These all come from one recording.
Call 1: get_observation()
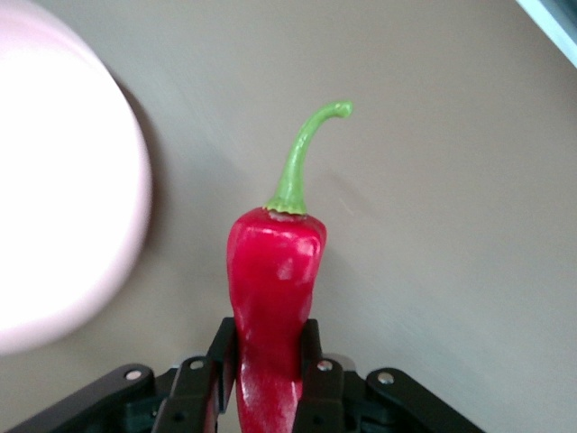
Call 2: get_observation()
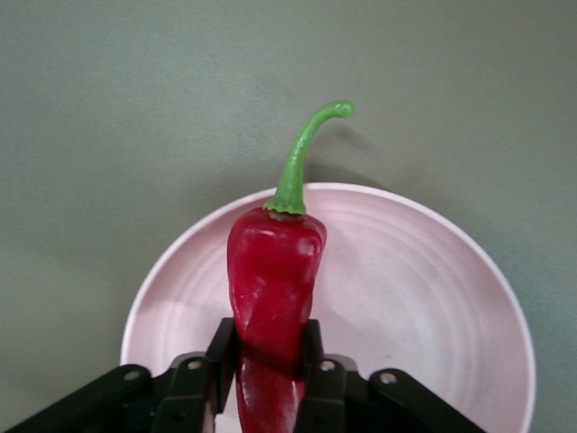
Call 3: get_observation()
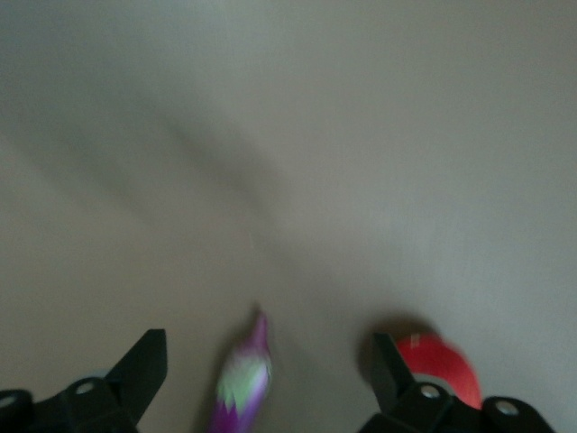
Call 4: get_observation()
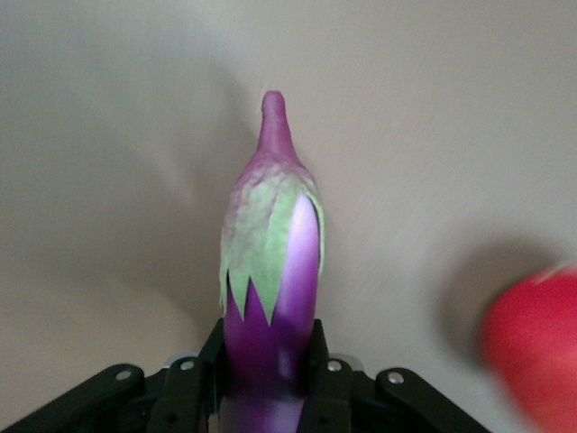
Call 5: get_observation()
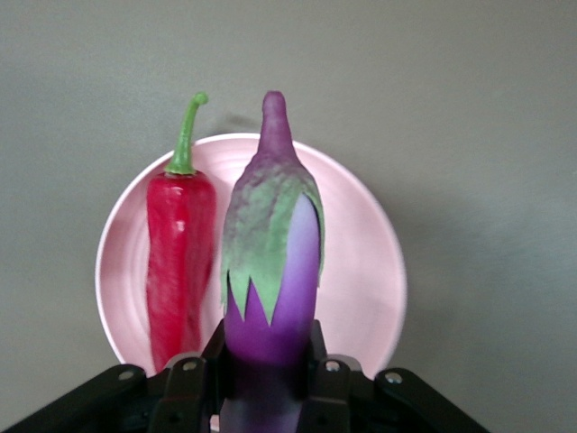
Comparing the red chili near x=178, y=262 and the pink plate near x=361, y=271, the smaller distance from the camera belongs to the red chili.
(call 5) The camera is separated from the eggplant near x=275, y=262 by 10.3 cm.
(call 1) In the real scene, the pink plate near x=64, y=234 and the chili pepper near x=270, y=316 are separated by 15.7 cm, point to point.
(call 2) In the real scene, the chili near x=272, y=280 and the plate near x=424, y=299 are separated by 8.6 cm, point to point.
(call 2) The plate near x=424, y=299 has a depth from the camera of 17.5 cm.
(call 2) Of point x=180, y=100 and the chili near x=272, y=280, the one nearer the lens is the chili near x=272, y=280.
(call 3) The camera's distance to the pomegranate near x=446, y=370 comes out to 24.2 cm.
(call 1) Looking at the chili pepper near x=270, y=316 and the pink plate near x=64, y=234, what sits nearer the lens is the chili pepper.
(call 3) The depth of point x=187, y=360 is 30.4 cm.
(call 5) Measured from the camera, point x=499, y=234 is 23.3 cm away.
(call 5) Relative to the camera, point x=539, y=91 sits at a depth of 22.1 cm.
